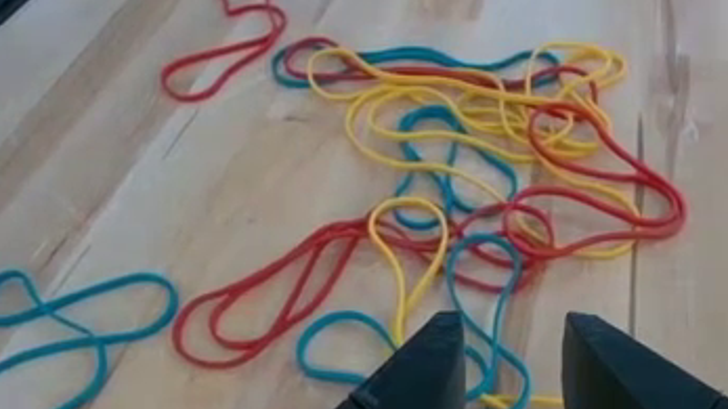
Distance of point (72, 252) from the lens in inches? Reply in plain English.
The depth at point (72, 252) is 11.7 in.
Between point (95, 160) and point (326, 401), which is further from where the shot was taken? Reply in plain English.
Measured from the camera, the farther of point (326, 401) and point (95, 160) is point (95, 160).
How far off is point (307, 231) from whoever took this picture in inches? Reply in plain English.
The depth of point (307, 231) is 11.2 in.
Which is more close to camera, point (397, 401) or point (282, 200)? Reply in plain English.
Between point (282, 200) and point (397, 401), the nearer to the camera turns out to be point (397, 401).
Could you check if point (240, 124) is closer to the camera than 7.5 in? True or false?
False
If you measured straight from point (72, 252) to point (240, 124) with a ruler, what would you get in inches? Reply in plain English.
Straight-line distance, point (72, 252) to point (240, 124): 3.6 in.
